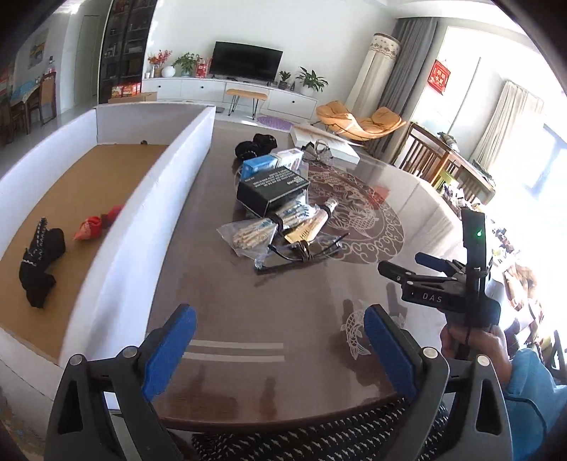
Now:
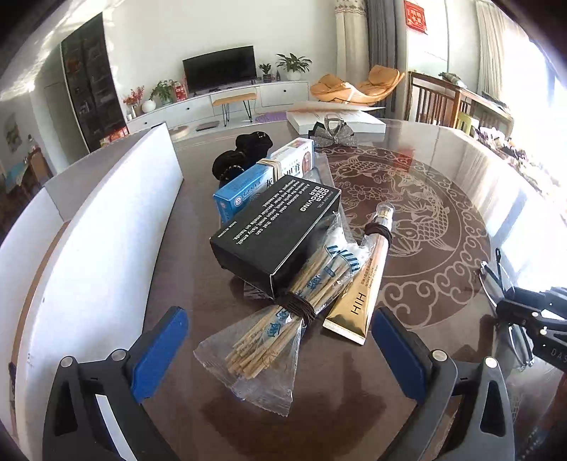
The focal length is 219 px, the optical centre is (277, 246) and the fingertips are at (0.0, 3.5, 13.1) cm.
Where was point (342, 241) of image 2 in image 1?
[303, 201]
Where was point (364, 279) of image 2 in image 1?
[310, 225]
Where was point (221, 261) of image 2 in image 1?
[238, 195]
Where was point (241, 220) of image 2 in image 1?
[257, 178]
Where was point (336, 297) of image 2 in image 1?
[294, 226]
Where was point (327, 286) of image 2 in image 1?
[292, 216]
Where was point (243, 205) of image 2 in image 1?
[258, 172]
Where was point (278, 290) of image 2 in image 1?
[268, 212]
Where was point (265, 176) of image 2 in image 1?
[272, 162]
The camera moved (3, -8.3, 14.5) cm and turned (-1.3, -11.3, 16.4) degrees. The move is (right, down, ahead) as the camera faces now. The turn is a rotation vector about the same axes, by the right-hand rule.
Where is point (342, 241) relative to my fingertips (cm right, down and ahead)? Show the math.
Match in image 1: (303, 201)
Lens distortion: small
Corrected for the turn = (303, 201) rotated by (1.3, 11.3, -16.4) degrees = (333, 182)
Parallax in y = 182 - 241 = -59 px
Pixels from centre = 182 - 246 = -64 px
Depth = (focal length · move down - pixels from centre · move ahead) / parallax = (219 · (-8.3) - (-64) · 14.5) / (-59) = (-1817.7 - (-928)) / (-59) = -889.7 / (-59) = 15.1 cm
Right of the camera = (x - centre x) · depth / focal length = (342 - 277) · 15.1 / 219 = 4.5 cm
Down from the camera = (y - centre y) · depth / focal length = (241 - 246) · 15.1 / 219 = -0.3 cm
From the fingertips = (right, down, depth) - fingertips = (4.5, -0.3, 15.1) - (0.0, 3.5, 13.1) = (4.5, -3.8, 2.0) cm
Would closing now pinch that exact spot? no
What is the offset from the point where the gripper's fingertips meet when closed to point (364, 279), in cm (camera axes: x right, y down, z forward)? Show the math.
Match in image 1: (310, 225)
Lens distortion: small
Corrected for the turn = (310, 225) rotated by (1.3, 11.3, -16.4) degrees = (347, 204)
Parallax in y = 204 - 279 = -75 px
Pixels from centre = 204 - 246 = -42 px
Depth = (focal length · move down - pixels from centre · move ahead) / parallax = (219 · (-8.3) - (-42) · 14.5) / (-75) = (-1817.7 - (-609)) / (-75) = -1208.7 / (-75) = 16.1 cm
Right of the camera ≈ 6.8 cm
Down from the camera ≈ 2.7 cm
From the fingertips = (right, down, depth) - fingertips = (6.8, 2.7, 16.1) - (0.0, 3.5, 13.1) = (6.8, -0.8, 3.0) cm
Would closing now pinch that exact spot? no
